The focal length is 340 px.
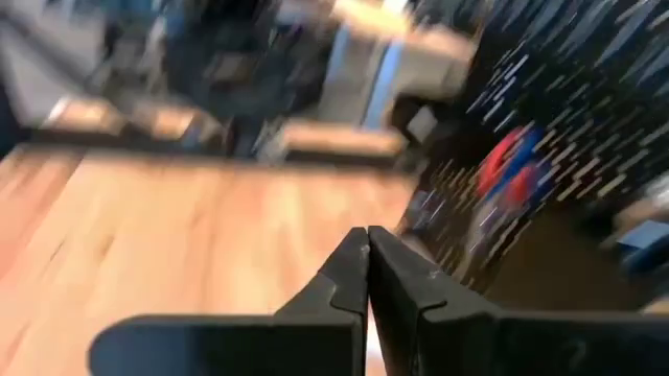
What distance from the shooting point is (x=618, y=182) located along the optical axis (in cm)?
26.3

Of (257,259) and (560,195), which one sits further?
(257,259)

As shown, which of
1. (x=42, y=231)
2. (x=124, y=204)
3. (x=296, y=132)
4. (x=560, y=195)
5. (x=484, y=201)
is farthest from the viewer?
(x=296, y=132)

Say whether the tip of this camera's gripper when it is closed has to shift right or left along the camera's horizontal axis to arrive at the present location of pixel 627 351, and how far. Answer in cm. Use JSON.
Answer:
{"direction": "right", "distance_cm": 2.1}

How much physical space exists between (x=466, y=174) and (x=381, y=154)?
15.51 inches

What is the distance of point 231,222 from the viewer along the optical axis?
51.9 cm

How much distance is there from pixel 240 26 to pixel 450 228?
329 millimetres

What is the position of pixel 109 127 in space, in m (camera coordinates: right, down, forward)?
(-0.420, -0.111, 0.631)

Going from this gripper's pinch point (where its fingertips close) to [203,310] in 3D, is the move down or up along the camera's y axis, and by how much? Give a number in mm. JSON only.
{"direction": "down", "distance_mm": 126}

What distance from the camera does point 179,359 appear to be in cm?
3.6

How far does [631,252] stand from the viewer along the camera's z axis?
9.67 inches

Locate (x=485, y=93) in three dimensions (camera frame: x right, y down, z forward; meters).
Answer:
(0.181, -0.112, 0.402)

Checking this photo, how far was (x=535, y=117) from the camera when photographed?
1.101ft

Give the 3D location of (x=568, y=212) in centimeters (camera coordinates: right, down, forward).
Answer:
(20.1, 2.2, 28.8)

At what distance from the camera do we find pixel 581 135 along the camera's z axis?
0.292 metres

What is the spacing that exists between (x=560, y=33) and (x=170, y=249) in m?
0.511

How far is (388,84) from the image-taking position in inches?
87.03

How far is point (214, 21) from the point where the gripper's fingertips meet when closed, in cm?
23.6

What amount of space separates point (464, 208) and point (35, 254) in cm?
51.7

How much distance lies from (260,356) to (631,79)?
13.81 inches

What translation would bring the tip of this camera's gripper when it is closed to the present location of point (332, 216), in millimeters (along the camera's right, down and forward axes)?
(-11, 32, 477)

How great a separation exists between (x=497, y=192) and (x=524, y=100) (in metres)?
0.100

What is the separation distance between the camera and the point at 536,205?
31.6 centimetres

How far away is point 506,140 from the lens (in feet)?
1.184

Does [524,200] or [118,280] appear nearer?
[524,200]

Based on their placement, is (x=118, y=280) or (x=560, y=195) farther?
(x=118, y=280)

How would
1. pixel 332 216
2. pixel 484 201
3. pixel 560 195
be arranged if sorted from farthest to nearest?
pixel 332 216, pixel 484 201, pixel 560 195
